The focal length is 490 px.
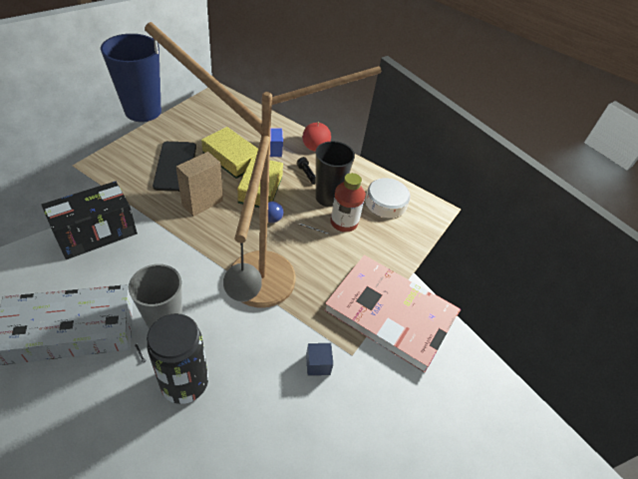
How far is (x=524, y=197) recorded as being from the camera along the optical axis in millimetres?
966

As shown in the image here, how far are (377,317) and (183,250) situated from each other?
0.354 metres

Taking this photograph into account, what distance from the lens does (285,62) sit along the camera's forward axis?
259.1cm

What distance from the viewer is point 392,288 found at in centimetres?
82.3

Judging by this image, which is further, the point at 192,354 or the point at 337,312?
the point at 337,312

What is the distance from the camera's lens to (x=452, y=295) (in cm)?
127.5

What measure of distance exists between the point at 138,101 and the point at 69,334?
0.340m

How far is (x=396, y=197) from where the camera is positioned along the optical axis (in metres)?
0.950

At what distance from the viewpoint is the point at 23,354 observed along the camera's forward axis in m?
0.682

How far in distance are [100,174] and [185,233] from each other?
0.232 meters

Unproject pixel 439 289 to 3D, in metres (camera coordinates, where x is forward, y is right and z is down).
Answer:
(1.309, 0.322, 0.135)

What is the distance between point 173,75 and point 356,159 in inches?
19.59

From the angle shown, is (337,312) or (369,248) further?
(369,248)

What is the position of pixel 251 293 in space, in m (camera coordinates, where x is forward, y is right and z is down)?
(0.531, -0.073, 0.059)

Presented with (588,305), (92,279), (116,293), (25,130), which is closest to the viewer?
(116,293)

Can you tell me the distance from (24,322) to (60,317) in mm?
47

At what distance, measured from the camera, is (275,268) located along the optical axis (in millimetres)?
834

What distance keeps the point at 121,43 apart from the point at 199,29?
544 millimetres

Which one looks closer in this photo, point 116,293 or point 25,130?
point 116,293

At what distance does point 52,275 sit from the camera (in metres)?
0.796

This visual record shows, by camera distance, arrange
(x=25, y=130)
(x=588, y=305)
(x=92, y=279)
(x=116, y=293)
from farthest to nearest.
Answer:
(x=25, y=130) → (x=588, y=305) → (x=92, y=279) → (x=116, y=293)

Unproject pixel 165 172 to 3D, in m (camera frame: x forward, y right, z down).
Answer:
(0.966, -0.302, -0.133)

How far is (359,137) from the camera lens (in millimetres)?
2241
